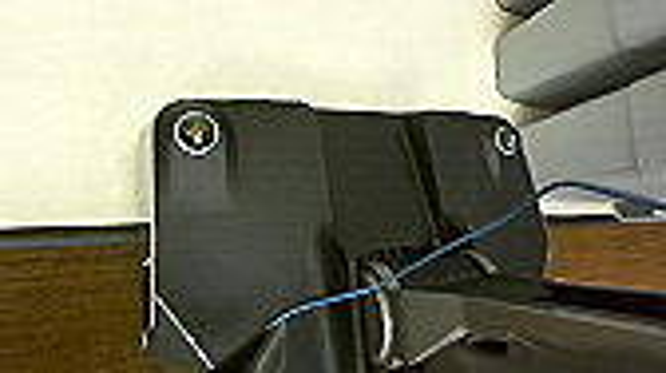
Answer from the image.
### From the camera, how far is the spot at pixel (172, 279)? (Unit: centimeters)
Close to 41.3 cm.

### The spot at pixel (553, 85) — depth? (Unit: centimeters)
92.8 cm.

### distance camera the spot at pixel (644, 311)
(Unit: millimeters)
Somewhere near 248 mm.

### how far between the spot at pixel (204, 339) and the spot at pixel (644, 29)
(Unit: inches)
39.5 in

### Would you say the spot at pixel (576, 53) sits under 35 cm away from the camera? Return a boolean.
false

